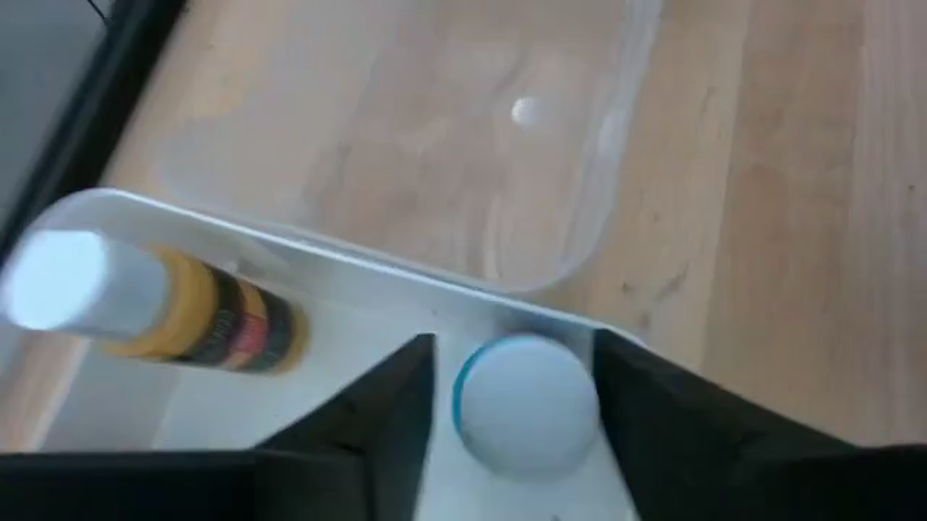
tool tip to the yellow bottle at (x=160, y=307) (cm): 10
